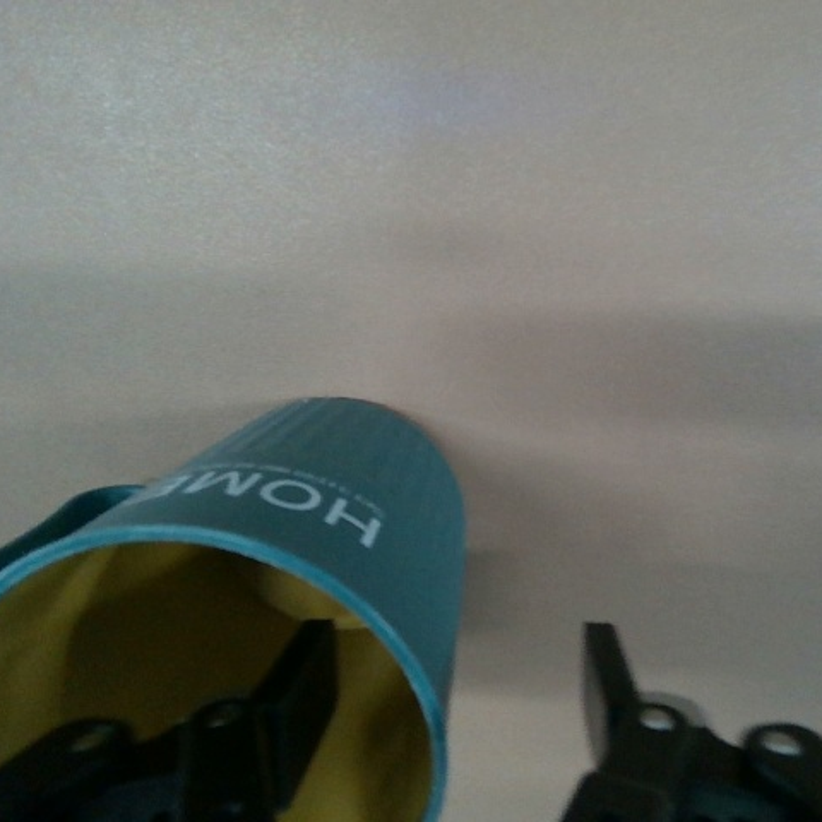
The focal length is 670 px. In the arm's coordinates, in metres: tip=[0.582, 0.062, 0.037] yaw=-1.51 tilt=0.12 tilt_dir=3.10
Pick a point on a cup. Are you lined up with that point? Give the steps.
Cup: pixel (324, 514)
Spot straight below the gripper: (464, 654)
Error right in the image ~ -0.022 m
Error up in the image ~ 0.051 m
Image right, in the arm's axes = (cos(yaw), sin(yaw)) = (cos(-1.51), sin(-1.51)) = (0.061, -0.998)
Image up, in the arm's axes = (-sin(yaw), cos(yaw)) = (0.998, 0.061)
Move = error right * image right + error up * image up = -0.022 * (0.061, -0.998) + 0.051 * (0.998, 0.061) = (0.050, 0.025) m
Target = tip + move = (0.582, 0.062) + (0.050, 0.025) = (0.632, 0.087) m
Length of the move = sqrt(0.050**2 + 0.025**2) = 0.056 m
Lined up (within 0.02 m)? 0.056 >= 0.02, so no
